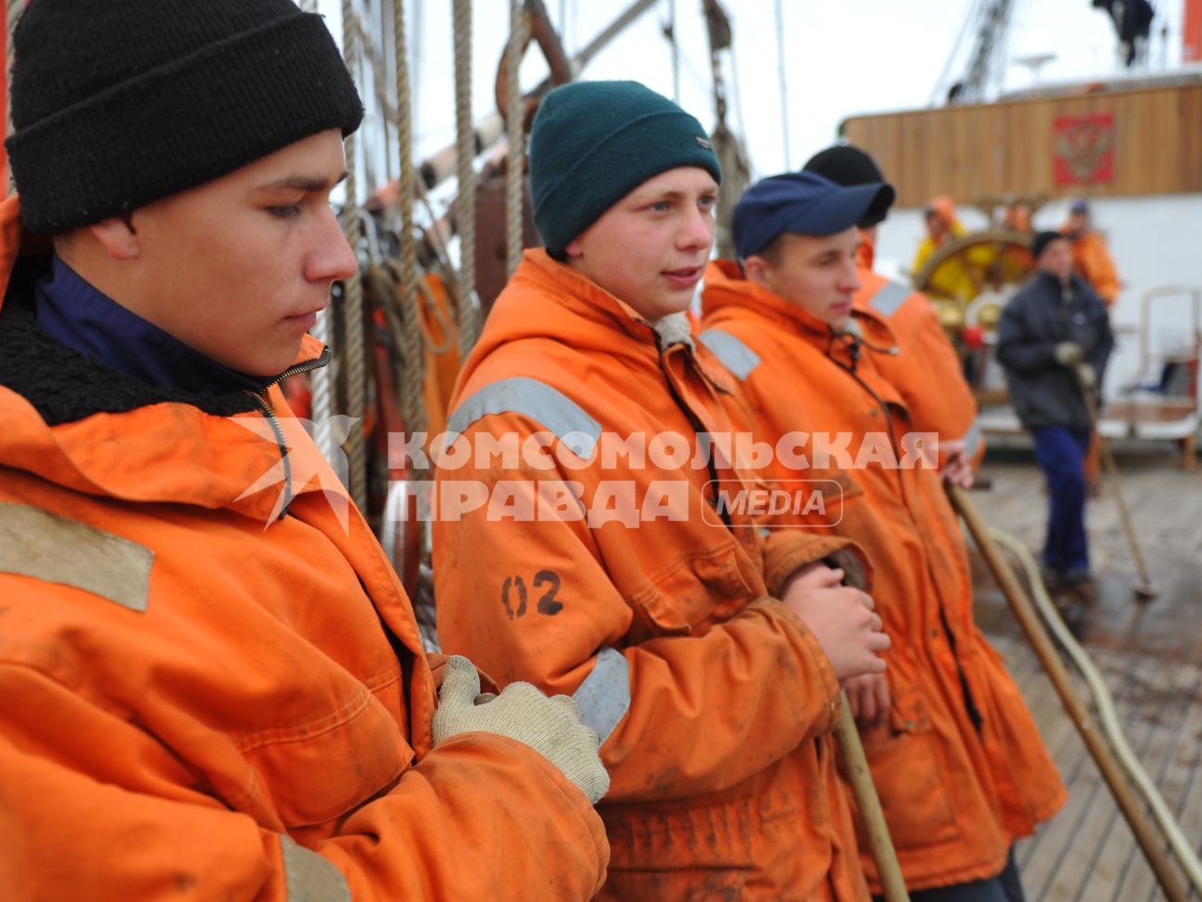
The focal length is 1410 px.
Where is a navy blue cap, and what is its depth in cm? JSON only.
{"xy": [796, 210], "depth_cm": 216.3}
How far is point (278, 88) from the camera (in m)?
1.087
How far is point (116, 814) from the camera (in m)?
0.914
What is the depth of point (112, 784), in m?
0.937
